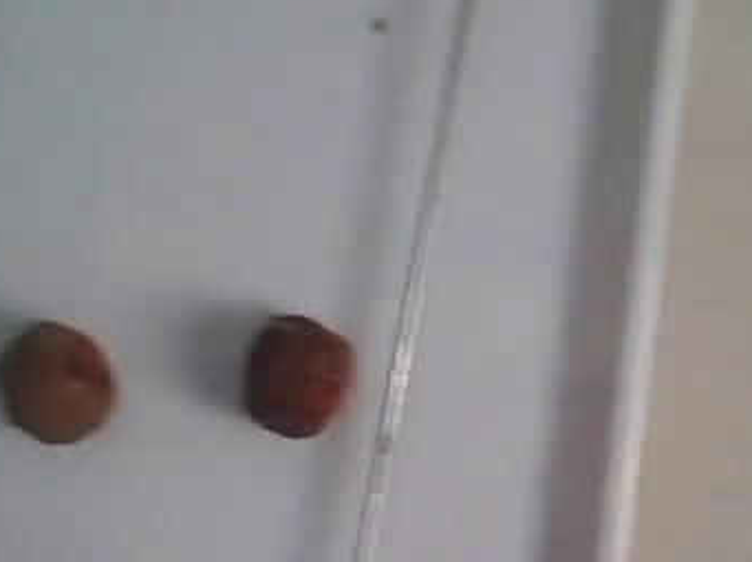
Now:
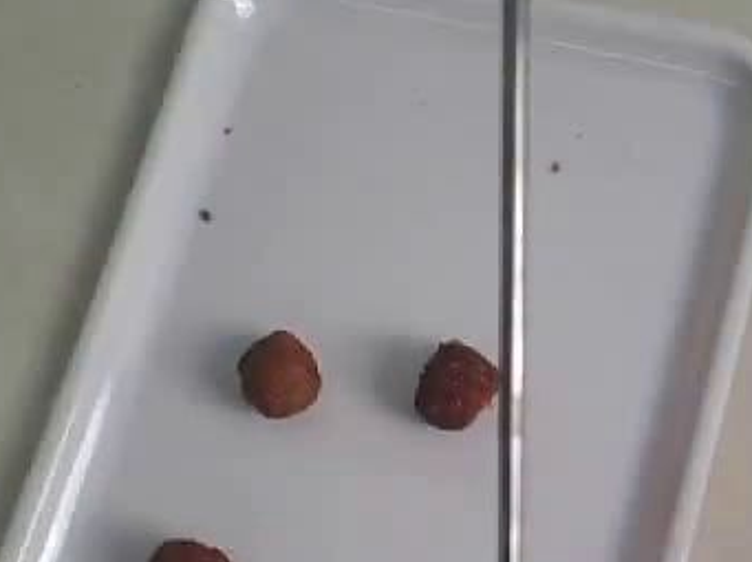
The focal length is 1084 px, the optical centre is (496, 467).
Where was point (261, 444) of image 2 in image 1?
[51, 470]
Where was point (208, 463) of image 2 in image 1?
out of view
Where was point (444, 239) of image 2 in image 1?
[247, 148]
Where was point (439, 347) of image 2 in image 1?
[269, 322]
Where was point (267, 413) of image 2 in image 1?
[49, 439]
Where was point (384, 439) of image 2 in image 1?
[217, 447]
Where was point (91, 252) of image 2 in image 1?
out of view
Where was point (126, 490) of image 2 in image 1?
out of view
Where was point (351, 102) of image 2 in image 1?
out of view
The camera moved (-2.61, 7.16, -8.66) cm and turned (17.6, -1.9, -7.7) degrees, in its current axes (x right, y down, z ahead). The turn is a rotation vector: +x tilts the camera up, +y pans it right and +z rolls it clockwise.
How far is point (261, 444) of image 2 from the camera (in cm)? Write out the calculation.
Match in image 1: (51, 470)
Lens distortion: small
Corrected for the turn = (51, 470) rotated by (-17.6, 1.9, 7.7) degrees = (56, 750)
Disparity in y = 750 - 444 = 306 px
Pixels from centre = 750 - 467 = 283 px
Depth = (focal length * move down - pixels from centre * move ahead) / disparity = (1084 * 7.16 - 283 * (-8.66)) / 306 = (7761.44 - (-2450.78)) / 306 = 10212.22 / 306 = 33.4 cm
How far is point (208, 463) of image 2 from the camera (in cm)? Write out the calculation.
Match in image 1: out of view, so can't triangulate
Depth by eye: about 33.0 cm
